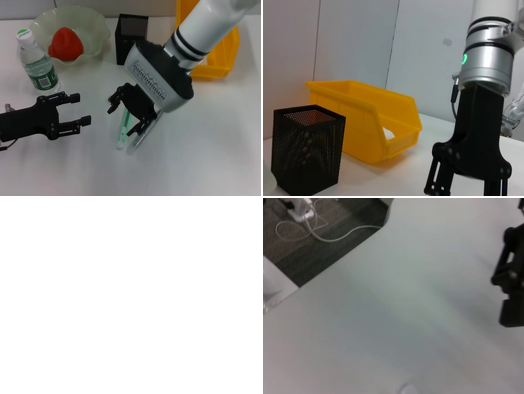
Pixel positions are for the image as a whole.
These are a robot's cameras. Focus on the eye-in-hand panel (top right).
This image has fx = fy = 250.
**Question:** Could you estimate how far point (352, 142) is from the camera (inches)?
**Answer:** 18.9in

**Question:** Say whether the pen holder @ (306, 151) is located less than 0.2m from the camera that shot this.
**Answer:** no

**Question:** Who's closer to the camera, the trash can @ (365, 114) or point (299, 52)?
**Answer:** the trash can @ (365, 114)

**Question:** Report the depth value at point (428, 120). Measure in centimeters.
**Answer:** 83.9cm

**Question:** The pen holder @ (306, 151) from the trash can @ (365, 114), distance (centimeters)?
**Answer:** 14.2cm

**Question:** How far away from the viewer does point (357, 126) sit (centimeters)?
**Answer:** 46.4cm

